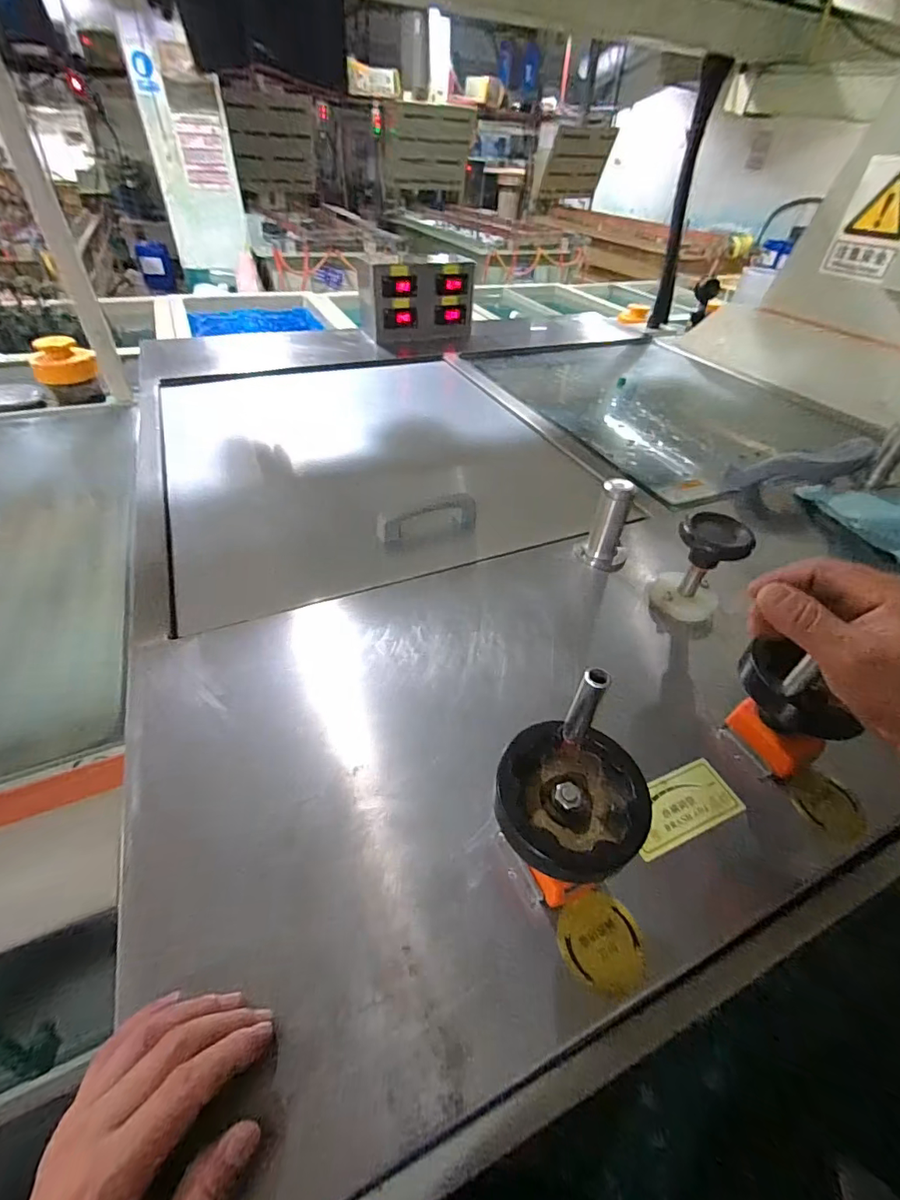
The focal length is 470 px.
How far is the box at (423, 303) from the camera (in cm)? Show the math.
Opposite edges: (359, 298), (472, 298)
Actual span ≈ 31.9 cm
Span in the image = 472 - 359 = 113 px
Distance = focal length × actual span / span in the image = 470 × 31.9 / 113 = 132.7 cm
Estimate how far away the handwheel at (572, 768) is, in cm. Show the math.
Opposite edges: (589, 669), (589, 885)
Actual span ≈ 13.3 cm
Span in the image = 885 - 669 = 216 px
Distance = focal length × actual span / span in the image = 470 × 13.3 / 216 = 28.9 cm
